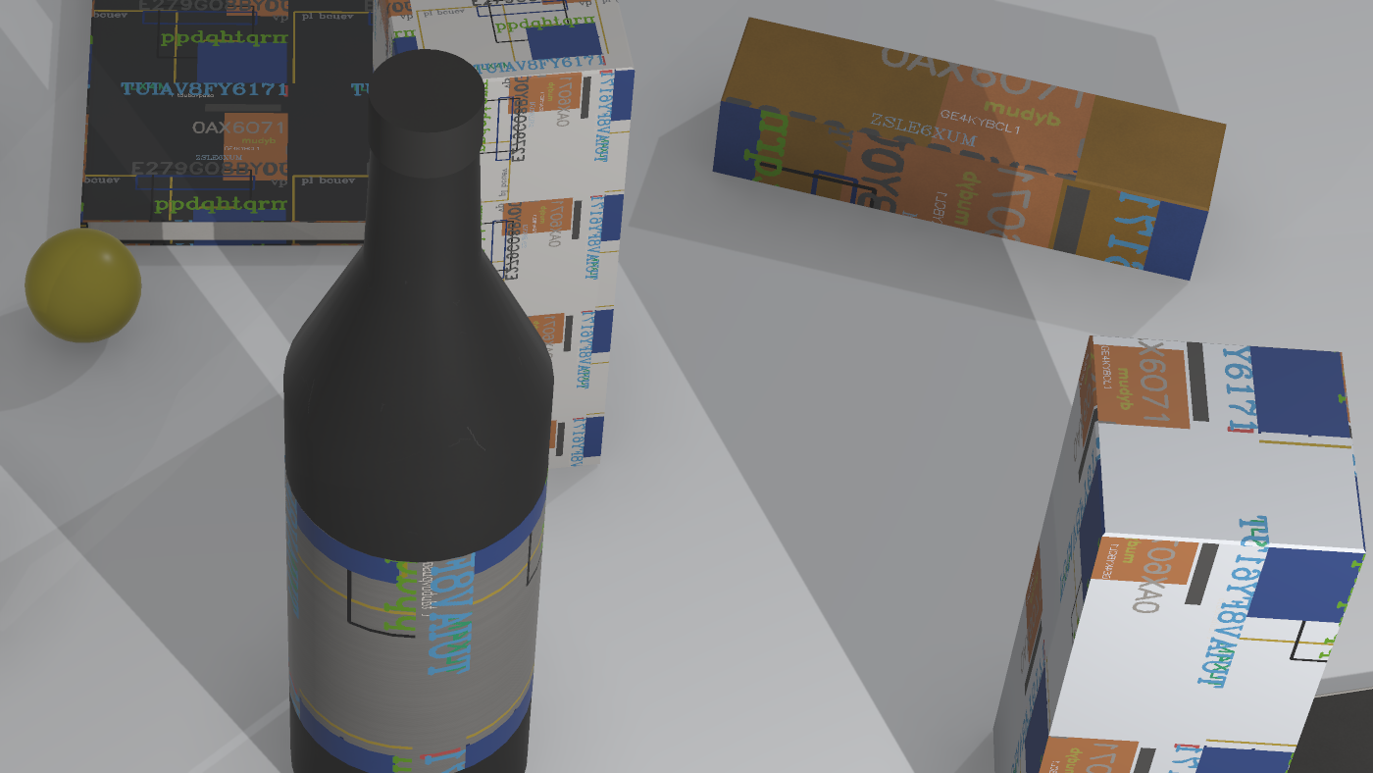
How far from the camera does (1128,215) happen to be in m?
1.292

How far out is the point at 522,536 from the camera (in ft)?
3.394

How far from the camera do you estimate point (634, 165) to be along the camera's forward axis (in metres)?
1.327

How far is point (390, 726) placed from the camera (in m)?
1.080

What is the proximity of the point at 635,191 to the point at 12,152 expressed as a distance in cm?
22.7

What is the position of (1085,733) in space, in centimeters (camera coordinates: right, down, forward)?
(11.6, 10.1, 105.1)

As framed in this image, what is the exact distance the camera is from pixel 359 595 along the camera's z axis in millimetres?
1034

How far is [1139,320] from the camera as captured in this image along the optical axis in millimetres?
1297

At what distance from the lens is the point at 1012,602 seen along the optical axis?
1211mm

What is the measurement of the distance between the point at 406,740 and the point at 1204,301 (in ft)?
1.233

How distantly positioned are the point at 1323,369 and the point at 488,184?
10.47 inches

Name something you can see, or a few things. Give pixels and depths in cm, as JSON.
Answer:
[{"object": "bottle", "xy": [416, 464], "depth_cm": 98.7}, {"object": "ball", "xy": [82, 285], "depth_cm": 122.5}]

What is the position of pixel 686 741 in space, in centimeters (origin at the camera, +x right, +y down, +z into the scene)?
(0.0, 11.5, 116.6)

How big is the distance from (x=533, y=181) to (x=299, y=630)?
0.520ft

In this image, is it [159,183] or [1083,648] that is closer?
[1083,648]

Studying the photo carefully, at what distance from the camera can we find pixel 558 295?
1.163 meters

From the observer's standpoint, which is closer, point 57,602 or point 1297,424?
point 1297,424

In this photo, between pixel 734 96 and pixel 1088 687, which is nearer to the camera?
pixel 1088 687
